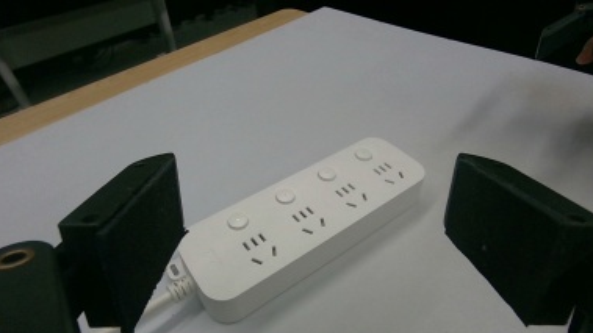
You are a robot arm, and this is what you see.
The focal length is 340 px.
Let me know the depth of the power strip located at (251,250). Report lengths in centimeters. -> 23.2 centimeters.
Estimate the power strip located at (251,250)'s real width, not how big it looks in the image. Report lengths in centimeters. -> 7.3 centimeters.
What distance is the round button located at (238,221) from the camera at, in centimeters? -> 24.8 centimeters.
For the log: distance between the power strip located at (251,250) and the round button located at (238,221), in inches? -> 1.1 inches.
